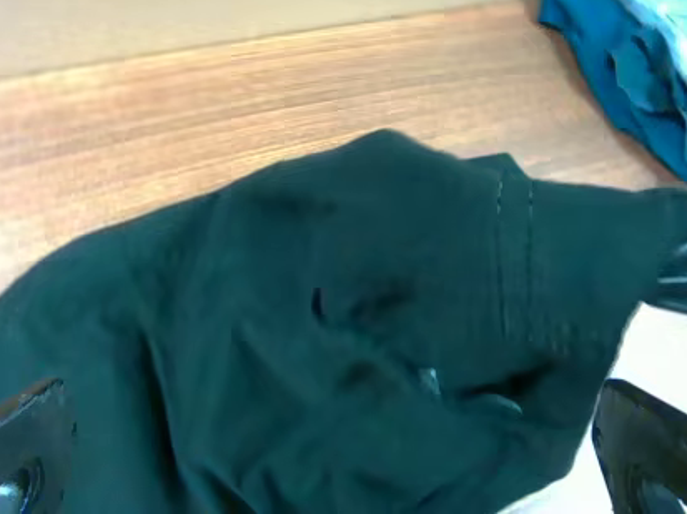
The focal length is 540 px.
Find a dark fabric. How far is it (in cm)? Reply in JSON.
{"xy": [649, 103], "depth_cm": 54.0}
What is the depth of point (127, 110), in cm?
46.4
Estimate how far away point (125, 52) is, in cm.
49.0
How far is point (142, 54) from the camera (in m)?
0.499
